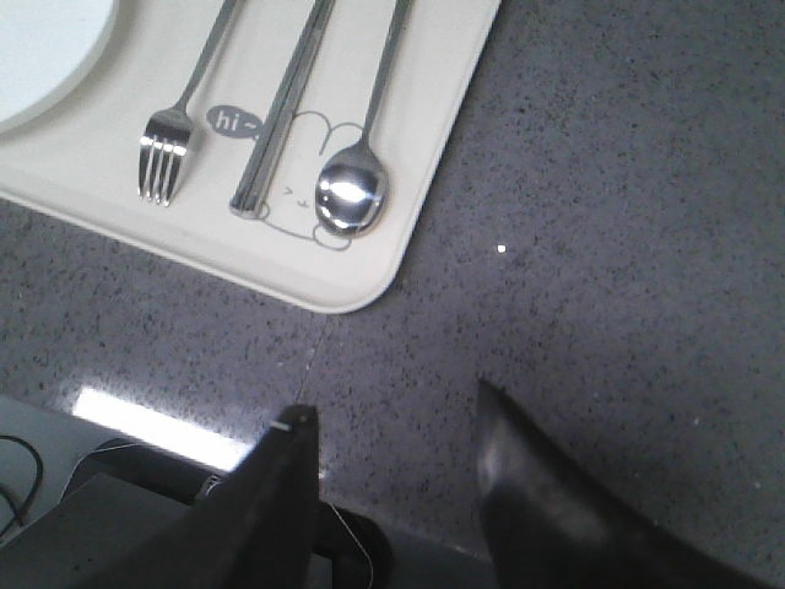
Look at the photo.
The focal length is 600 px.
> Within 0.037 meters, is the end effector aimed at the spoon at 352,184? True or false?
true
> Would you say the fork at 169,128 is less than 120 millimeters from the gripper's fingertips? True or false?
false
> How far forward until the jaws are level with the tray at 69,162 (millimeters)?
Around 229 millimeters forward.
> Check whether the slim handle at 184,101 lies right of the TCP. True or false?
false
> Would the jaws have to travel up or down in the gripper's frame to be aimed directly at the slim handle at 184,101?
The gripper should go up.
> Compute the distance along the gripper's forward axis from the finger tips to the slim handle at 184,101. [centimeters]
That'd be 24.1 centimeters.
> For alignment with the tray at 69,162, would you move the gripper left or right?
The answer is left.
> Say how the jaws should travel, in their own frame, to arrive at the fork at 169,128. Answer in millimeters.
Go 119 millimeters left, 34 millimeters up and 226 millimeters forward.
